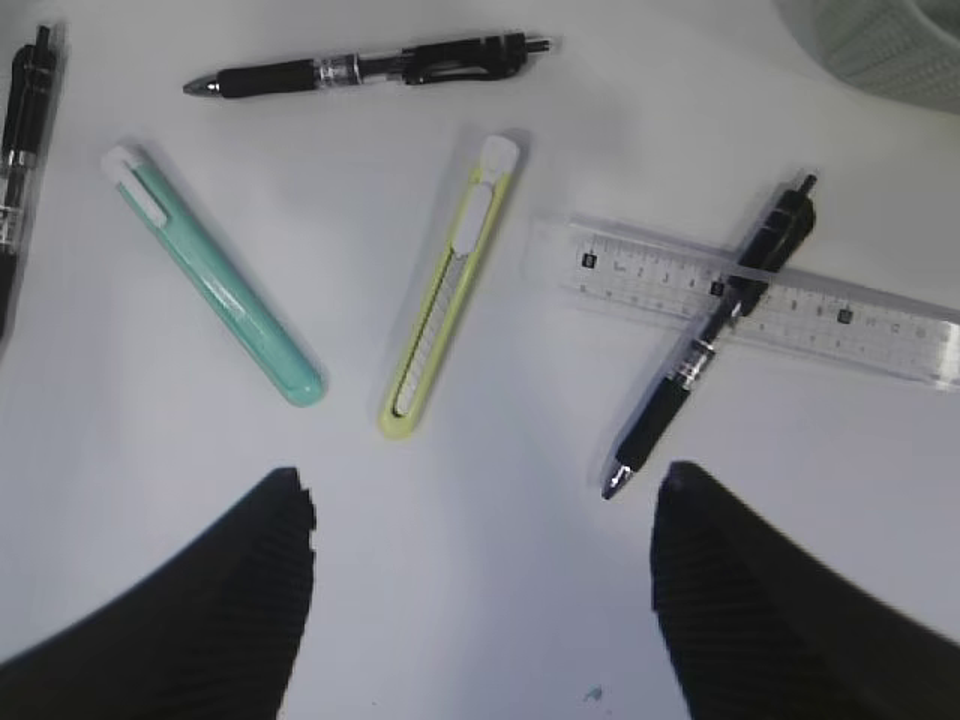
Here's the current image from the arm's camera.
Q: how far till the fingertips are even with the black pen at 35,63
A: Approx. 0.227 metres
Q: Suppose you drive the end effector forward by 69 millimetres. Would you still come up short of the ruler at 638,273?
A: Yes
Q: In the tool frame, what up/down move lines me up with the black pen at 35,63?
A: Up by 0.048 metres
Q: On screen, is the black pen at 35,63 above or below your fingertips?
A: Above
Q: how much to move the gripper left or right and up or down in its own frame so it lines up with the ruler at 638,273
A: Right by 0.064 metres, down by 0.022 metres
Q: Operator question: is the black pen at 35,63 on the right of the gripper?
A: No
